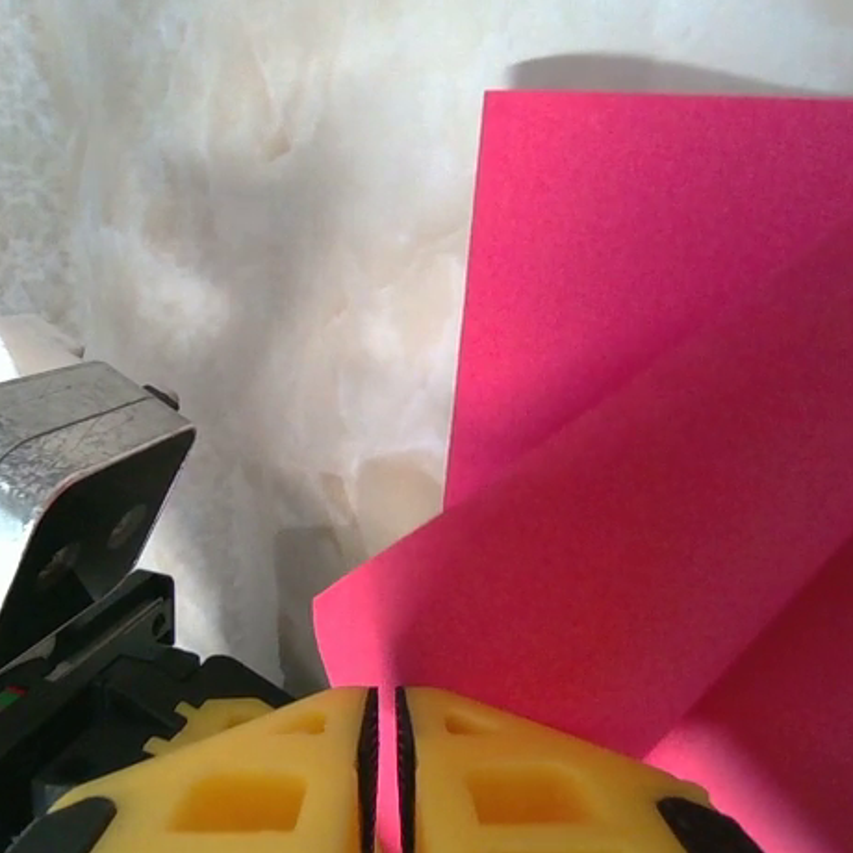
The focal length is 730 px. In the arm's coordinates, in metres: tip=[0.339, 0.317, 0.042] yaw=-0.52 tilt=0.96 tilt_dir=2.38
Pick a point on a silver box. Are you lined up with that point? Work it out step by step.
Silver box: at (13, 512)
Going straight down, the gripper lands at: (548, 648)
Gap right in the image: about -0.044 m
Gap up in the image: about 0.023 m
Image right, in the arm's axes = (cos(yaw), sin(yaw)) = (cos(-0.52), sin(-0.52)) = (0.868, -0.497)
Image up, in the arm's axes = (-sin(yaw), cos(yaw)) = (0.497, 0.868)
Move = gap right * image right + gap up * image up = -0.044 * (0.868, -0.497) + 0.023 * (0.497, 0.868) = (-0.027, 0.042) m
New position = tip + move = (0.339, 0.317) + (-0.027, 0.042) = (0.312, 0.359) m
Distance to move = sqrt((-0.027)^2 + 0.042^2) = 0.050 m
Lined up (within 0.02 m)? 0.050 >= 0.02, so no
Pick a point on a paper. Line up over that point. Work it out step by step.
Paper: at (718, 364)
Going straight down, the gripper lands at: (548, 648)
Gap right in the image: about 0.028 m
Gap up in the image: about 0.047 m
Image right, in the arm's axes = (cos(yaw), sin(yaw)) = (cos(-0.52), sin(-0.52)) = (0.868, -0.497)
Image up, in the arm's axes = (-sin(yaw), cos(yaw)) = (0.497, 0.868)
Move = gap right * image right + gap up * image up = 0.028 * (0.868, -0.497) + 0.047 * (0.497, 0.868) = (0.048, 0.027) m
New position = tip + move = (0.339, 0.317) + (0.048, 0.027) = (0.387, 0.344) m
Distance to move = sqrt(0.048^2 + 0.027^2) = 0.055 m
Lined up before the move (within 0.02 m)? 0.055 >= 0.02, so no
